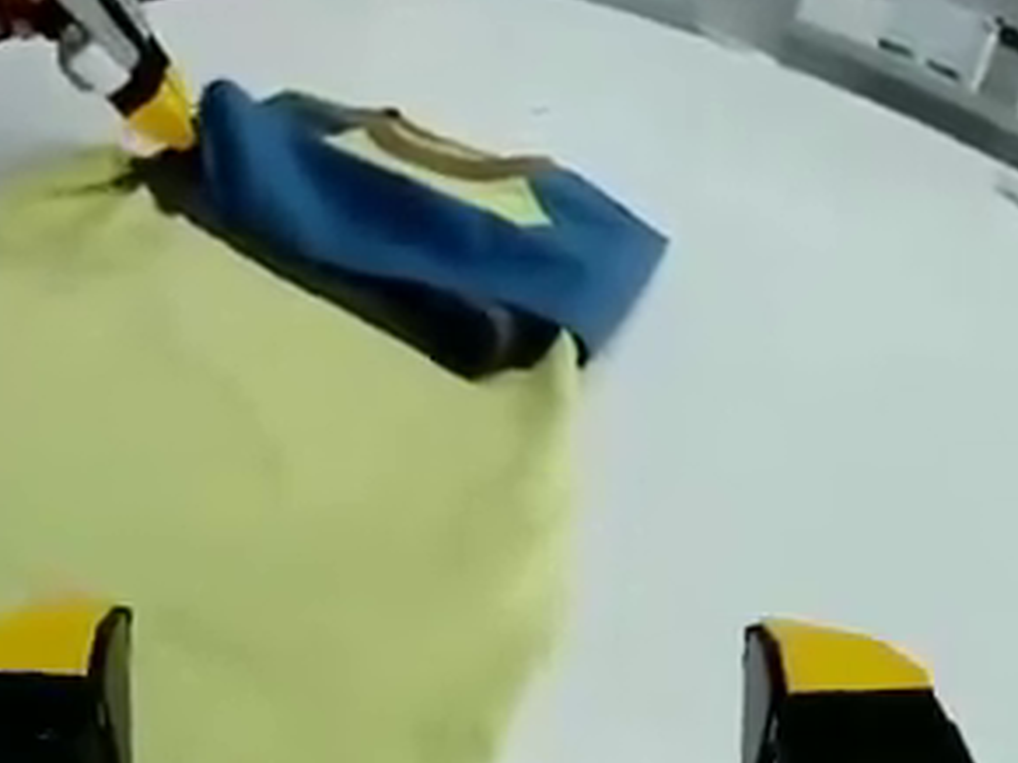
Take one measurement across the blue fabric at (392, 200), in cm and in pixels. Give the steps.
Real size ≈ 25.5 cm
Edge pixels: (201, 137), (643, 283)
Size in pixels = √((643 − 201)² + (283 − 137)²) = 465 px
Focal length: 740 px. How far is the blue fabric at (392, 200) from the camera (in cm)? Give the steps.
Distance from the camera = focal length × real size ÷ size in pixels = 740 × 25.5 ÷ 465 = 40.6 cm
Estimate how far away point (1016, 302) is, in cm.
46.8
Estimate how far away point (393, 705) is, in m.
0.185
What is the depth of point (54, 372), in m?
0.275
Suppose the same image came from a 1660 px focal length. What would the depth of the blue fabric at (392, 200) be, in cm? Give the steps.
Distance from the camera = focal length × real size ÷ size in pixels = 1660 × 25.5 ÷ 465 = 91.0 cm
